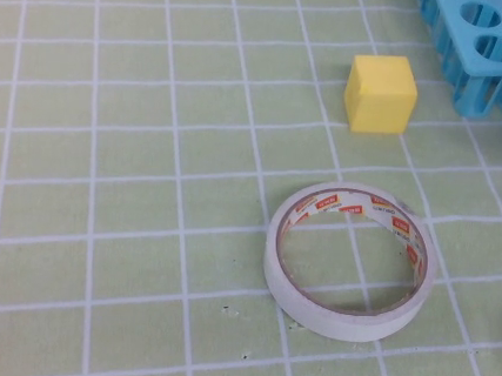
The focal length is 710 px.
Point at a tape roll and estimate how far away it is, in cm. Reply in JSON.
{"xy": [335, 323], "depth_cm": 36.9}
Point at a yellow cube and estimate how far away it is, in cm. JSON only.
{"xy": [380, 92], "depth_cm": 45.1}
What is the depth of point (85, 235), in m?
0.400
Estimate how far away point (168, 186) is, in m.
0.429
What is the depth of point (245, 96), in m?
0.486
